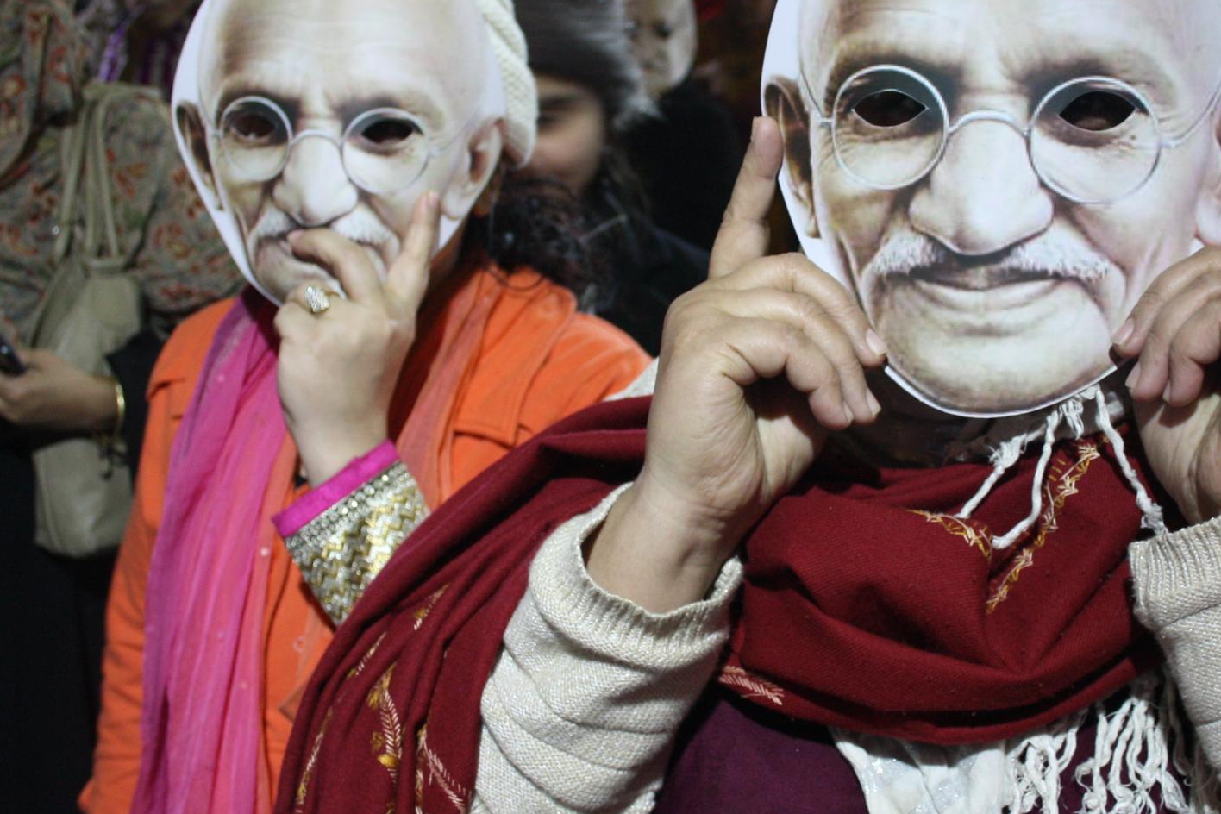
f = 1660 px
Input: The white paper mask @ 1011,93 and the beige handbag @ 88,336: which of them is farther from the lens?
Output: beige handbag
